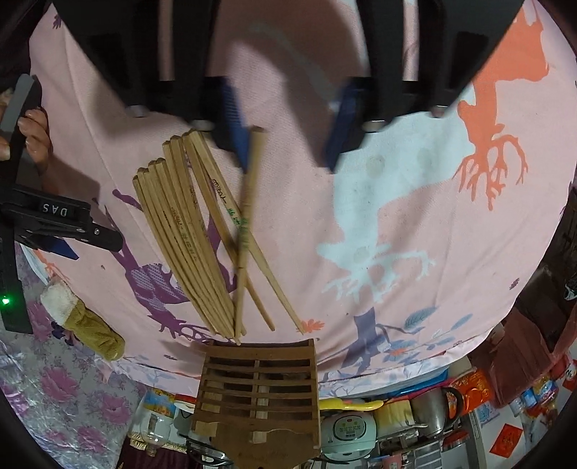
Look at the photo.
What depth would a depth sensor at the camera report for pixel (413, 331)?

approx. 22.8 cm

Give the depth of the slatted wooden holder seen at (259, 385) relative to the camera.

approx. 20.3 cm

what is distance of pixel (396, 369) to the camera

approx. 31.8 cm

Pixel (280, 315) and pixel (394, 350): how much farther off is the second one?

approx. 5.4 cm

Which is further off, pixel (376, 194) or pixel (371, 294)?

pixel (371, 294)

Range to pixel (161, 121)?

approx. 11.2 cm

